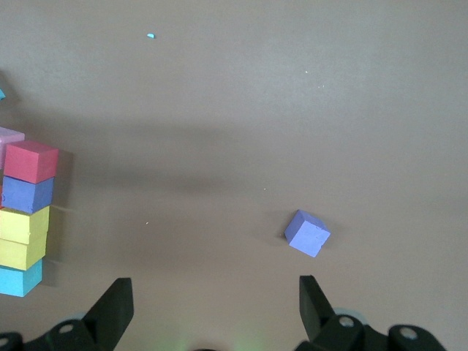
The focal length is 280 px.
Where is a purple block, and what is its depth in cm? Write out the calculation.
Position in the image: (308, 233)
Opposite edges: (289, 223), (322, 243)
Span in pixels = √((322 − 289)² + (243 − 223)²) = 39 px
Actual span ≈ 7.5 cm
Distance from the camera = focal length × actual span ÷ span in pixels = 280 × 7.5 ÷ 39 = 53.8 cm
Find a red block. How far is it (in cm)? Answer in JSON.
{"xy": [30, 160], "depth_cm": 50.9}
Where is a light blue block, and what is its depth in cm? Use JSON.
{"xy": [25, 197], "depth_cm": 53.1}
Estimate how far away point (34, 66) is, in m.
0.52
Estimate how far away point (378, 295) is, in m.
0.63
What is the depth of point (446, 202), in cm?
57.0
